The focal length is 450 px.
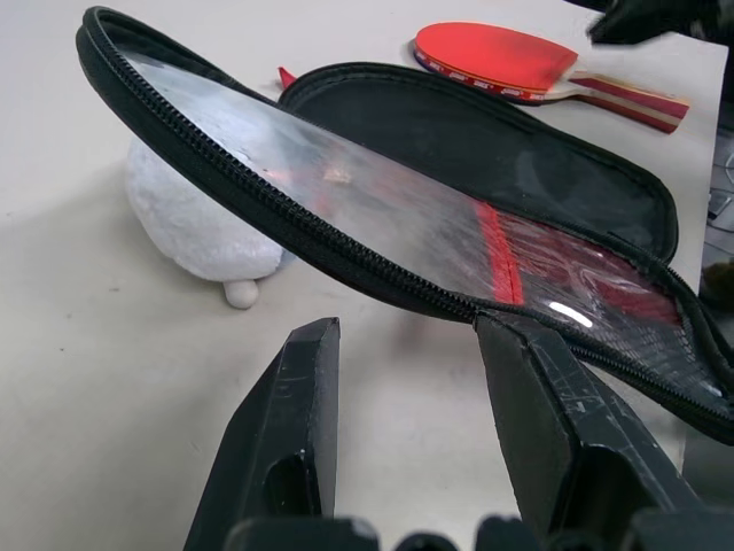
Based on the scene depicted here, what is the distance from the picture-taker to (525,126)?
0.327 m

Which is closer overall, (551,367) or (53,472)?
(551,367)

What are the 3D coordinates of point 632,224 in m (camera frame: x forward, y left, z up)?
(0.278, -0.164, 0.033)

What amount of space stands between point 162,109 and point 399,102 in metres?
0.258

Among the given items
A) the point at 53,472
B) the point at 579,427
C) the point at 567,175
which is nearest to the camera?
the point at 579,427

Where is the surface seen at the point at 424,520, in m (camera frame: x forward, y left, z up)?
(0.148, -0.019, -0.080)

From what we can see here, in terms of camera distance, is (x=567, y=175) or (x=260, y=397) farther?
(x=567, y=175)

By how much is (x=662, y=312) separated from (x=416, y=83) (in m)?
0.237

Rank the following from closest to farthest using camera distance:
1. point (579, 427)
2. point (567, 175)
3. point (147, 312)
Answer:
point (579, 427)
point (147, 312)
point (567, 175)

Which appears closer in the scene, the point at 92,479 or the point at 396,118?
the point at 92,479

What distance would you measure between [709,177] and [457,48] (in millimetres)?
227

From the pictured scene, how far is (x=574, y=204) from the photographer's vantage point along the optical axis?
28.1cm

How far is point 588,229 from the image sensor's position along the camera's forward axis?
9.96 inches

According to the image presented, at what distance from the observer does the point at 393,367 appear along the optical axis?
0.183 metres

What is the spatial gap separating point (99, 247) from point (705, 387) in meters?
0.255

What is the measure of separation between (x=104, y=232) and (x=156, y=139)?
124 mm

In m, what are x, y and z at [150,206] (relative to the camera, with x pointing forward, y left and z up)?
(0.158, 0.076, 0.025)

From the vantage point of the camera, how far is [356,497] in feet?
0.490

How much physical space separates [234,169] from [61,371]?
117 millimetres

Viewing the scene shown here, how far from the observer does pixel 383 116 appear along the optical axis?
0.315 meters

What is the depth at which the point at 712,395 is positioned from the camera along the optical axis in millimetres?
169

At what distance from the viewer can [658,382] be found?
0.149m

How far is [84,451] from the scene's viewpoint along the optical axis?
145 mm
